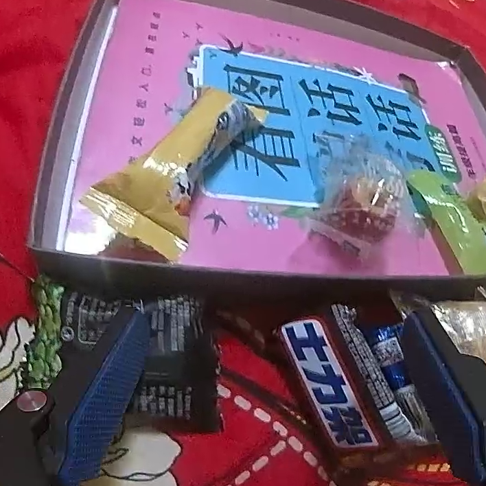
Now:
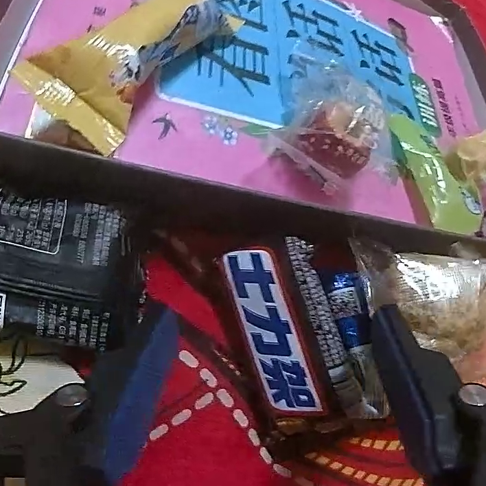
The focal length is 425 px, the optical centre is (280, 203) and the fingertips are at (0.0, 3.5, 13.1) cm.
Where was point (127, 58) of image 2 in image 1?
[178, 176]
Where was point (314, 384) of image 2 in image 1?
[369, 423]
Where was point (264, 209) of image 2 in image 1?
[311, 285]
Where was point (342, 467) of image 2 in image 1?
out of view
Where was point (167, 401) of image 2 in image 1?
[247, 452]
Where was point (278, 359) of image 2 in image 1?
[336, 406]
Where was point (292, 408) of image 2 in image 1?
[352, 445]
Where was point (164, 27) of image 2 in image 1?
[204, 141]
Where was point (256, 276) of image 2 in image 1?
[311, 341]
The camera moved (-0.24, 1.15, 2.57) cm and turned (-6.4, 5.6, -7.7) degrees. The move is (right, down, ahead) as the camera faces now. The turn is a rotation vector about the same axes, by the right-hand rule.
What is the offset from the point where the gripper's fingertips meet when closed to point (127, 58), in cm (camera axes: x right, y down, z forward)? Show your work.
In image 1: (178, 176)
Lens distortion: too large to triangulate
Estimated depth: about 11.3 cm
Right of the camera: about -4.5 cm
Down from the camera: about -4.2 cm
Offset = (right, down, depth) - fingertips = (-4.5, -4.2, 11.3) - (0.0, 3.5, 13.1) = (-4.5, -7.7, -1.8) cm
Would closing now pinch that exact spot? no
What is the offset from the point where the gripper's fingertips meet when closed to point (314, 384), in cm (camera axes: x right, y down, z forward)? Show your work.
In image 1: (369, 423)
Lens distortion: too large to triangulate
Estimated depth: about 11.9 cm
Right of the camera: about 1.0 cm
Down from the camera: about 5.4 cm
Offset = (right, down, depth) - fingertips = (1.0, 5.4, 11.9) - (0.0, 3.5, 13.1) = (1.0, 1.9, -1.2) cm
Would closing now pinch that exact spot? maybe
